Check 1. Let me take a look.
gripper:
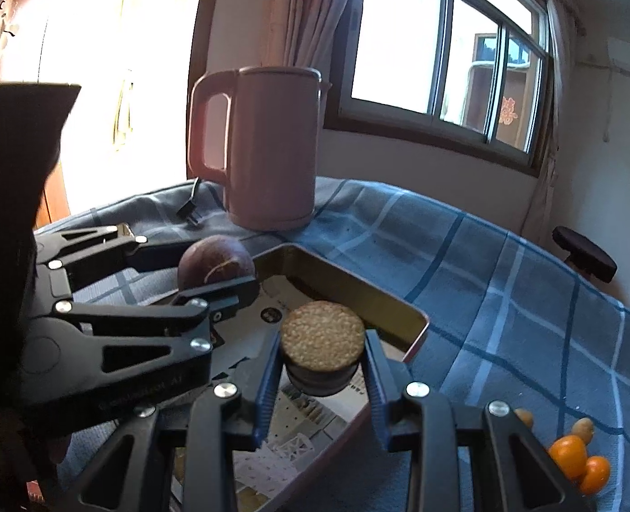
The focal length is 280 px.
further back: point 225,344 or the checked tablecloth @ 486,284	checked tablecloth @ 486,284
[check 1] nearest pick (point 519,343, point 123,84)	point 519,343
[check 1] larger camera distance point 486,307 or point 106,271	point 486,307
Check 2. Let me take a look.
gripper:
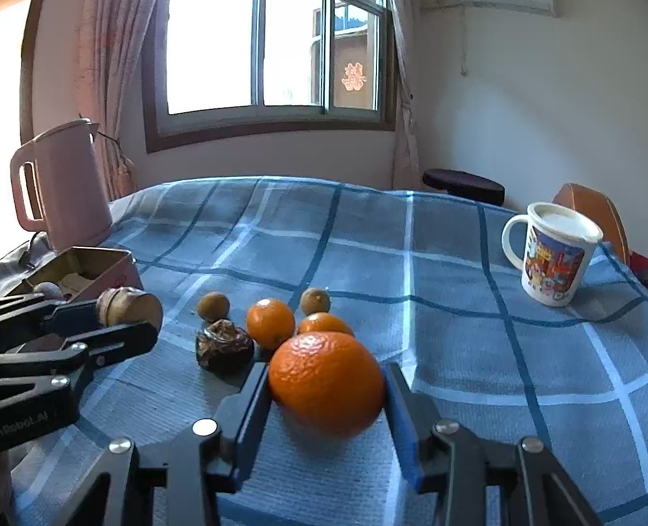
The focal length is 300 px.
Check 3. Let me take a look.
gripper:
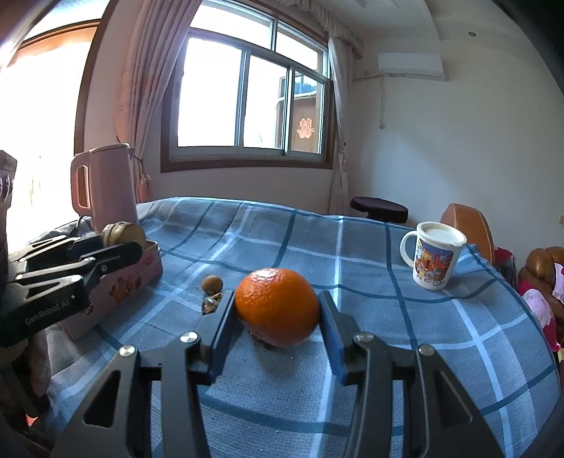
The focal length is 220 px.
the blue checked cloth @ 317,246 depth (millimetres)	413
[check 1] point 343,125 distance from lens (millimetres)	1073
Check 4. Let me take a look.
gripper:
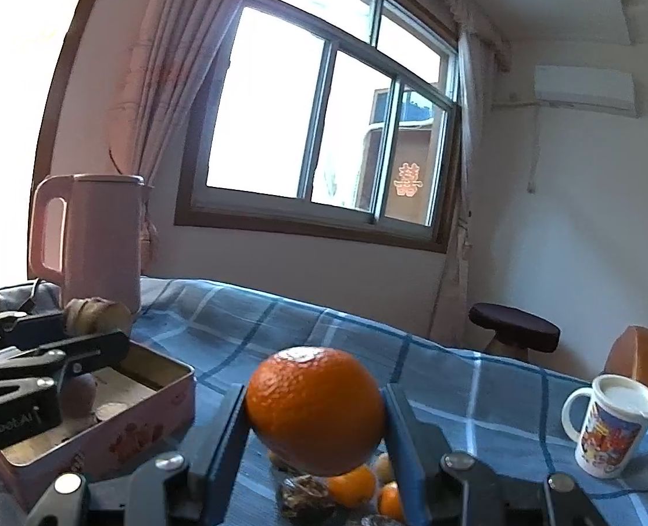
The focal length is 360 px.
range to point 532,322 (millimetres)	1935
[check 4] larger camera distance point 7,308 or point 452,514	point 7,308
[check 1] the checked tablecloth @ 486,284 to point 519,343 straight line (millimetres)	94
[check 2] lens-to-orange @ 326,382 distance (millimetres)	92
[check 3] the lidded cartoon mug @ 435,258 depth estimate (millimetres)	273
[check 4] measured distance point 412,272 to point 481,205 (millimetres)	882
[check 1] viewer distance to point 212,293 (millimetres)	126
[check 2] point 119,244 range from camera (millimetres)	382
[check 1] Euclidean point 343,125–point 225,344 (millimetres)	1086
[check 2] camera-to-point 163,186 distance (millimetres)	492
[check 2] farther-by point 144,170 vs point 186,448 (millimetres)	985
